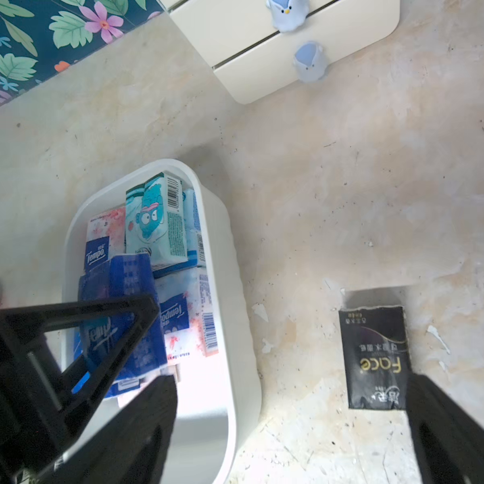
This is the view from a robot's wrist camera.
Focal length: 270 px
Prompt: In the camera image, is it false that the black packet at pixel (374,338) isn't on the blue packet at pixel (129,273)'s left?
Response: No.

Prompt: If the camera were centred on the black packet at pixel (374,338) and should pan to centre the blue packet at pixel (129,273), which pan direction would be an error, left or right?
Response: Right.

